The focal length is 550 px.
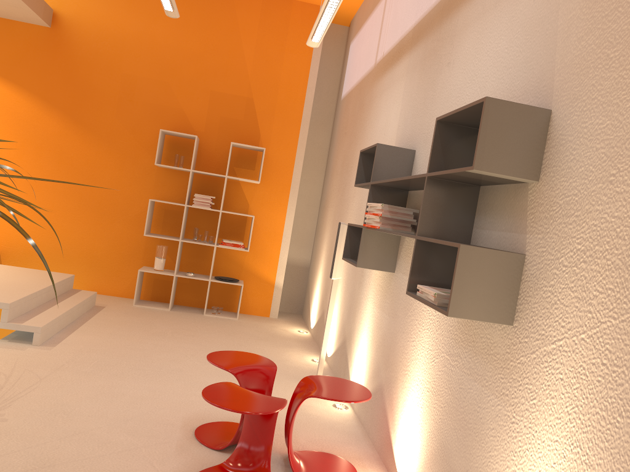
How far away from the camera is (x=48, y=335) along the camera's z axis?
438 centimetres

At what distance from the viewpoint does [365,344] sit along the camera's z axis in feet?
12.8

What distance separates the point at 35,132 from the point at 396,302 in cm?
495

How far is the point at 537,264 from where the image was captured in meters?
1.89

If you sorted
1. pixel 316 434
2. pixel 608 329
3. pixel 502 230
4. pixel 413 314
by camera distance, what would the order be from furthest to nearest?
pixel 316 434 > pixel 413 314 > pixel 502 230 > pixel 608 329

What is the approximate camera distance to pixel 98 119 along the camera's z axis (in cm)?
632

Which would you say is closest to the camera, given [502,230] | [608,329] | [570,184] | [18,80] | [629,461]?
[629,461]

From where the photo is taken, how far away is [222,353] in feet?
10.5

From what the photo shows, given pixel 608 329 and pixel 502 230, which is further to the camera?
pixel 502 230

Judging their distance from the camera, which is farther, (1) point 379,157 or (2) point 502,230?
(1) point 379,157

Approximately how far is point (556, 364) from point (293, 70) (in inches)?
219

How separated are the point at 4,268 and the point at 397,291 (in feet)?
13.8

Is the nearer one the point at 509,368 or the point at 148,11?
the point at 509,368

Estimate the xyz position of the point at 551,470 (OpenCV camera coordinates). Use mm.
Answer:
(709, 704, 1636)

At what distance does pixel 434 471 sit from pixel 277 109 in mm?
4996

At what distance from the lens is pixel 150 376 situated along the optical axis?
3.92 metres

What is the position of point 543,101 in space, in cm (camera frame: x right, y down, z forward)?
(84, -50, 201)

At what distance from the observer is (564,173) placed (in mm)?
1813

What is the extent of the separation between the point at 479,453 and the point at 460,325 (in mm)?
549

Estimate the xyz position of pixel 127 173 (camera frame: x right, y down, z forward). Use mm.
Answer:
(-2198, -740, 6402)

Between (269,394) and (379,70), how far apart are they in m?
3.10

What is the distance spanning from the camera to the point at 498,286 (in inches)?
77.2

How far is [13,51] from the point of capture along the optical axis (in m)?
6.15
